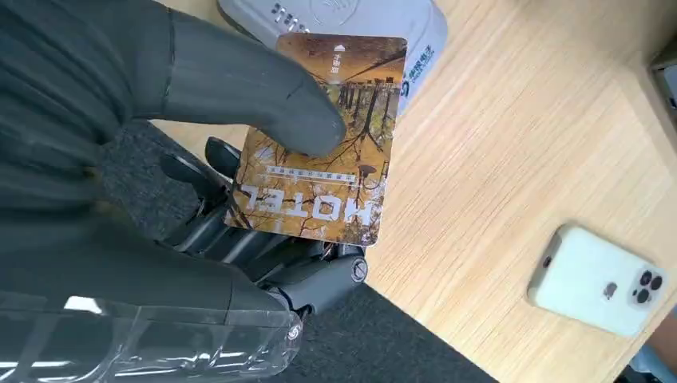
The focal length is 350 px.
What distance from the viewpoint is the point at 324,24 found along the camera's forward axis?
0.202 m

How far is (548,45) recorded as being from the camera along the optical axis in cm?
26.7

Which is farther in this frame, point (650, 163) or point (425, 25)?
point (650, 163)

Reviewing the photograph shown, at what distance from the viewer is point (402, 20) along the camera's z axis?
0.698 ft

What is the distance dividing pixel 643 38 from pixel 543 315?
26.4 centimetres

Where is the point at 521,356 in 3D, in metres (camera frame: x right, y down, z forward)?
(0.183, 0.163, 0.343)

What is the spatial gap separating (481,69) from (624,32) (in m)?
0.145

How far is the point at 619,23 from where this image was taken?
0.283 meters

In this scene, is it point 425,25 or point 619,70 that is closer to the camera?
point 425,25

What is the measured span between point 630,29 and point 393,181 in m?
0.245

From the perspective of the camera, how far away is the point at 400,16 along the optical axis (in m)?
0.212

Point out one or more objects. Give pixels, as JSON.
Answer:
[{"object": "glossy card", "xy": [326, 171]}]

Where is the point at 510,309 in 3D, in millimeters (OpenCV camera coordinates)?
(162, 109, 324)

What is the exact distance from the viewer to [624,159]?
1.062 feet

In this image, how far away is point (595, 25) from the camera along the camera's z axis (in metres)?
0.276

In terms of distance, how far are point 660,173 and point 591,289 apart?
0.456ft

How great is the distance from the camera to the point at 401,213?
0.262m
